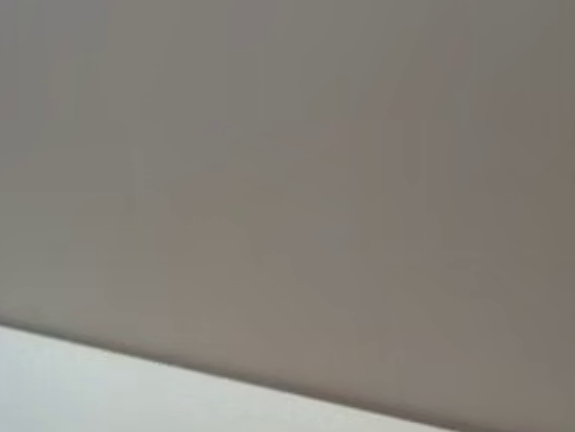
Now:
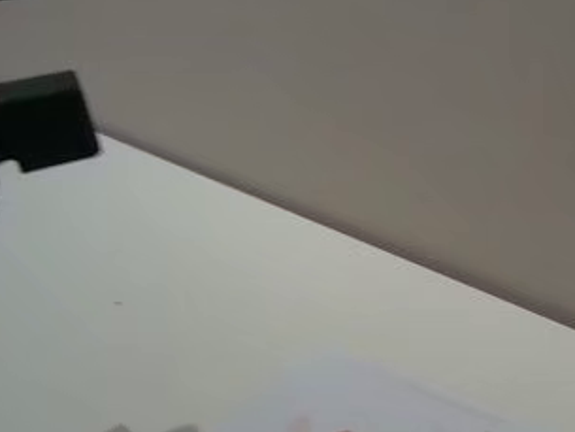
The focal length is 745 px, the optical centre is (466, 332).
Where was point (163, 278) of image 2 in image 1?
[27, 429]
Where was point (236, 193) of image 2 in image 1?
[91, 350]
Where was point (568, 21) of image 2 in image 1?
[336, 181]
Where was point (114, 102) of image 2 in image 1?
out of view
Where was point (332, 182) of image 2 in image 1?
[176, 328]
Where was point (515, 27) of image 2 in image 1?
[299, 189]
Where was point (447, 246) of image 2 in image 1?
[279, 366]
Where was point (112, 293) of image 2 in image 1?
out of view
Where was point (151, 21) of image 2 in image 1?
[1, 214]
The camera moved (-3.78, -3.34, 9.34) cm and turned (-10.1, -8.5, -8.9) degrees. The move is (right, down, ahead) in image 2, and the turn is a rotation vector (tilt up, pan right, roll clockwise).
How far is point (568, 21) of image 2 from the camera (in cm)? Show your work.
Same point in image 1: (336, 181)
Lens distortion: small
With the camera's turn undone = (336, 181) rotated by (10.1, 8.5, 8.9) degrees = (480, 30)
Disparity in x = 480 − 568 = -88 px
Pixels from centre = 480 − 466 = 14 px
Depth = (focal length × move right − pixels from centre × move ahead) / disparity = (745 × (-3.78) − 14 × 9.34) / (-88) = (-2816.1 − 130.76) / (-88) = -2946.86 / (-88) = 33.5 cm
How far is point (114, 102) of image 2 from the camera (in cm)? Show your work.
Same point in image 1: out of view, so can't triangulate
Estimated depth ≈ 56.1 cm
